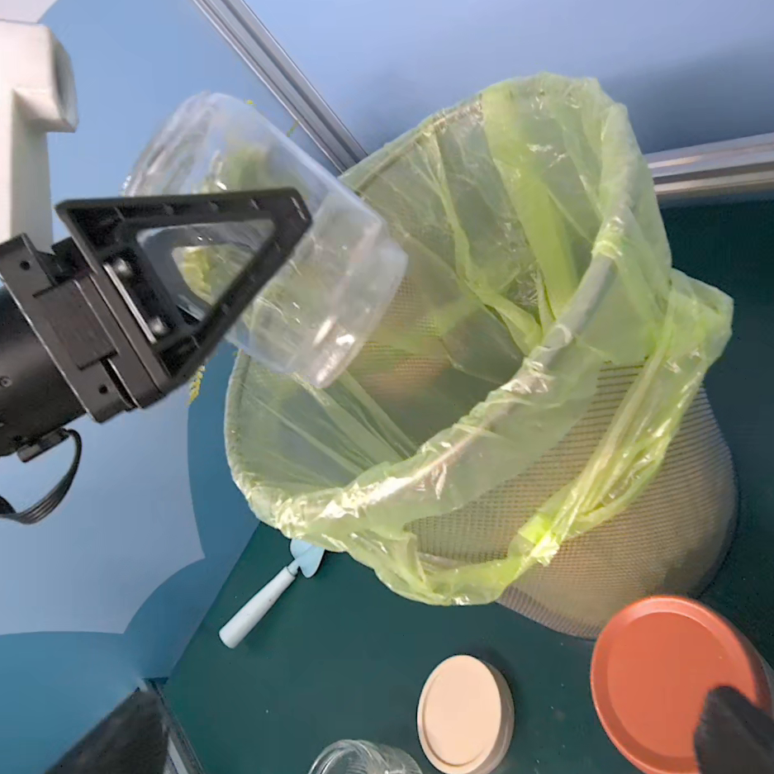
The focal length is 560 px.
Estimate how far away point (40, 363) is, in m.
0.20
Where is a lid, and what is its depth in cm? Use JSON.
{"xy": [671, 649], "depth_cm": 28.7}
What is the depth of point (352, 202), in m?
0.23
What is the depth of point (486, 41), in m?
0.55
